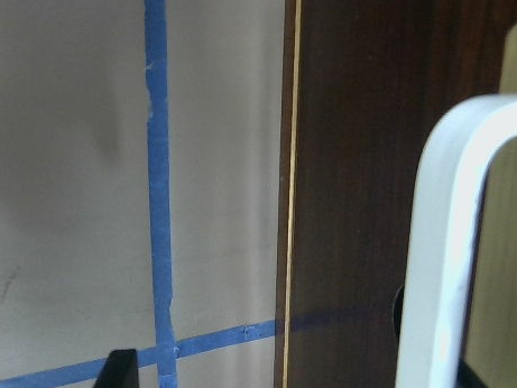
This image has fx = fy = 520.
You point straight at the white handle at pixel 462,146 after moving 4 centimetres right and 7 centimetres up.
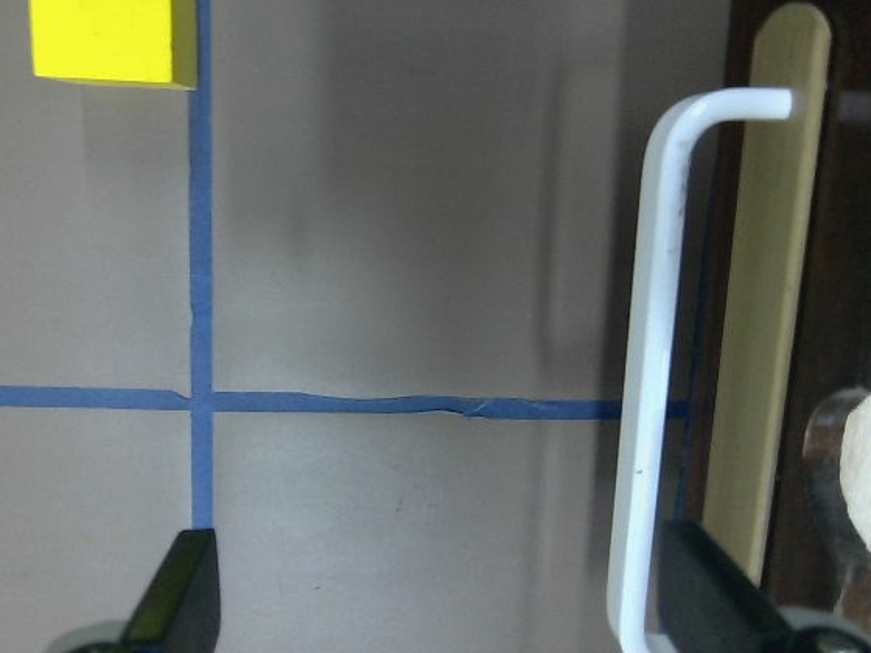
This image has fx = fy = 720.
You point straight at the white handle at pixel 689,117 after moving 6 centimetres right and 10 centimetres up.
